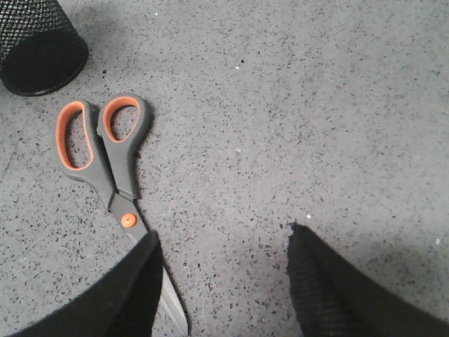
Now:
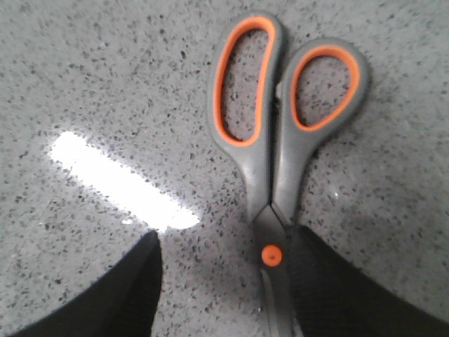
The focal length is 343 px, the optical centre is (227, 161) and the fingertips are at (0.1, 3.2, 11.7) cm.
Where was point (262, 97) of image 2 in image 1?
[88, 137]
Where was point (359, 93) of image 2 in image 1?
[142, 111]
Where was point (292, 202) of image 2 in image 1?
[130, 184]
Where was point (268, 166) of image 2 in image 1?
[107, 172]
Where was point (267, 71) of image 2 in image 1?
[86, 123]
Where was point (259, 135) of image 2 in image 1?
[94, 156]
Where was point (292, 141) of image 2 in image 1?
[115, 151]
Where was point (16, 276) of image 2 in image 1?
out of view
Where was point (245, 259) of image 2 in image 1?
[117, 238]
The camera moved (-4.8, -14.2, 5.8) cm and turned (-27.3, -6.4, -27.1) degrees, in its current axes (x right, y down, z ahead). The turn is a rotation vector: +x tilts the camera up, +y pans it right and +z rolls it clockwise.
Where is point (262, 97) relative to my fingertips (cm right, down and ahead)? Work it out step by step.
Same point in image 1: (88, 137)
Lens distortion: small
Corrected for the turn = (88, 137) rotated by (27.3, 6.4, 27.1) degrees = (179, -104)
Parallax in y = -104 - 97 = -201 px
Pixels from centre = -104 - 161 = -265 px
Depth = (focal length × move down - pixels from centre × move ahead) / parallax = (343 × (-14.2) - (-265) × 5.8) / (-201) = (-4870.6 - (-1537)) / (-201) = -3333.6 / (-201) = 16.6 cm
Right of the camera = (x - centre x) × depth / focal length = (262 - 227) × 16.6 / 343 = 1.7 cm
Down from the camera = (y - centre y) × depth / focal length = (97 - 161) × 16.6 / 343 = -3.1 cm
Offset = (right, down, depth) - fingertips = (1.7, -3.1, 16.6) - (0.1, 3.2, 11.7) = (1.6, -6.3, 4.9) cm
Between the fingers? no
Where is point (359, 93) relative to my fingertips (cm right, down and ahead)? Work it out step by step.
Same point in image 1: (142, 111)
Lens distortion: small
Corrected for the turn = (142, 111) rotated by (27.3, 6.4, 27.1) degrees = (249, -110)
Parallax in y = -110 - 93 = -203 px
Pixels from centre = -110 - 161 = -271 px
Depth = (focal length × move down - pixels from centre × move ahead) / parallax = (343 × (-14.2) - (-271) × 5.8) / (-203) = (-4870.6 - (-1571.8)) / (-203) = -3298.8 / (-203) = 16.3 cm
Right of the camera = (x - centre x) × depth / focal length = (359 - 227) × 16.3 / 343 = 6.3 cm
Down from the camera = (y - centre y) × depth / focal length = (93 - 161) × 16.3 / 343 = -3.2 cm
Offset = (right, down, depth) - fingertips = (6.3, -3.2, 16.3) - (0.1, 3.2, 11.7) = (6.2, -6.4, 4.6) cm
Between the fingers? no
